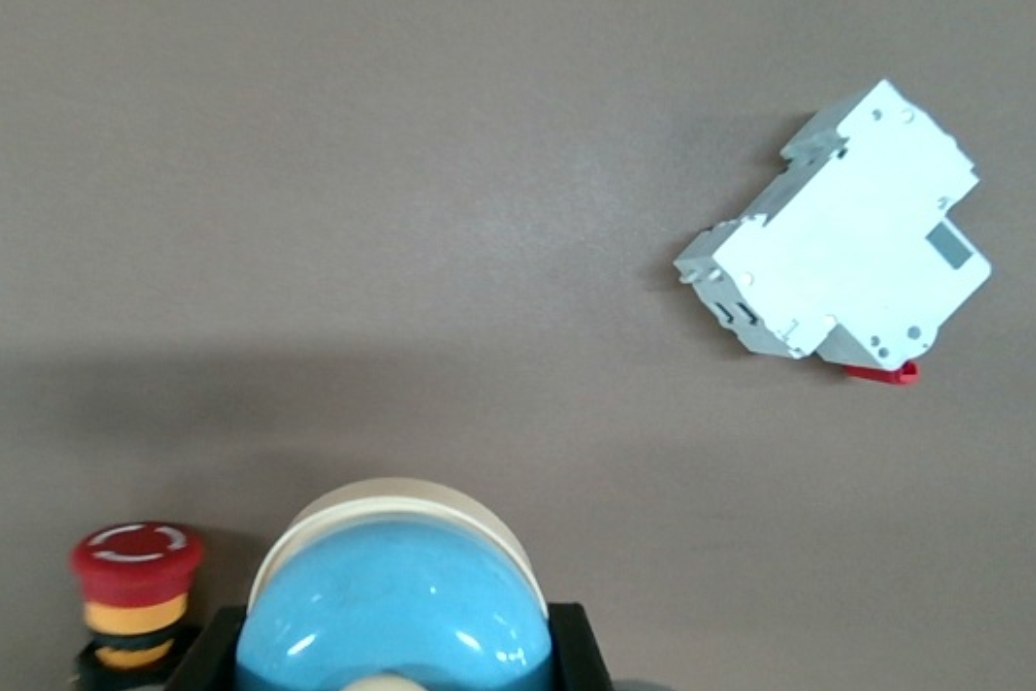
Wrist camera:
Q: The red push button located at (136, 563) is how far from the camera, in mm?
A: 223
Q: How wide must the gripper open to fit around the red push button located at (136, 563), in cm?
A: 3.7
